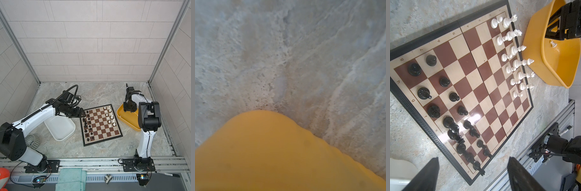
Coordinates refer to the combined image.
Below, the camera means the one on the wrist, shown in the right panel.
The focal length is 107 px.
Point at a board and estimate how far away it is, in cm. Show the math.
Location: (475, 74)
Edges: (418, 123), (517, 40)
Apparent size = sqrt((517 - 418)^2 + (123 - 40)^2) = 129 px
Actual size ≈ 28.7 cm
Depth = focal length * actual size / apparent size = 107 * 28.7 / 129 = 23.8 cm
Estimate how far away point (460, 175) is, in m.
0.253
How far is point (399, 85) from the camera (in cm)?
15.5
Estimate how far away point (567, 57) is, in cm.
39.8
